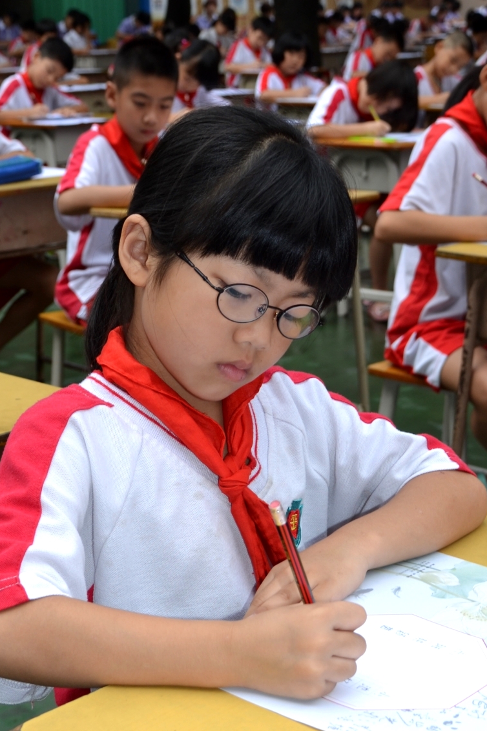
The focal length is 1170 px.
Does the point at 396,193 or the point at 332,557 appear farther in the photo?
the point at 396,193

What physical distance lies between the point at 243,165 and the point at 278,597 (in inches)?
14.9

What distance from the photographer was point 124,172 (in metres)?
3.57

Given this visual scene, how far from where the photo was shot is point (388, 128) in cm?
529

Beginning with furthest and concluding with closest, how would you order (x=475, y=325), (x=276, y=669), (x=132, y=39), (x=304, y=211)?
(x=132, y=39)
(x=475, y=325)
(x=304, y=211)
(x=276, y=669)

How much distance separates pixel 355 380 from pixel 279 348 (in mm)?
3144

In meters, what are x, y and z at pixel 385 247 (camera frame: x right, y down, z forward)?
(0.59, -0.49, 4.95)

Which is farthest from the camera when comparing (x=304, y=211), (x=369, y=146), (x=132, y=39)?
(x=369, y=146)

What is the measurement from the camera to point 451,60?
7.82 m

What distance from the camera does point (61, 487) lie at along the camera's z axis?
0.99 m

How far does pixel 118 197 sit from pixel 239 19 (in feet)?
62.4

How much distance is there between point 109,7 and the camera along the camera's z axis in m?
20.8

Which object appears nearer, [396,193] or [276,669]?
[276,669]

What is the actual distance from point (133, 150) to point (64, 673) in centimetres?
283

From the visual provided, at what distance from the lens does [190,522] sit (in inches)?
42.2

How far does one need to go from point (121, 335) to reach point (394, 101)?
4304mm

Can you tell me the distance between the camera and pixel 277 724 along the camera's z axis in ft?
2.73

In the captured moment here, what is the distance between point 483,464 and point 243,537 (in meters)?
2.41

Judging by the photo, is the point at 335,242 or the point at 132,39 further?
the point at 132,39

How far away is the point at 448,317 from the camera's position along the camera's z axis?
9.35 feet

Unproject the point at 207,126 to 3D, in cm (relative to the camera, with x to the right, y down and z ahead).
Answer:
(-3, -22, 108)

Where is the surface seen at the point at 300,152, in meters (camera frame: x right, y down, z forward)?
(0.05, -0.19, 1.07)

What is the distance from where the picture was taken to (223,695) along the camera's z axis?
873 millimetres
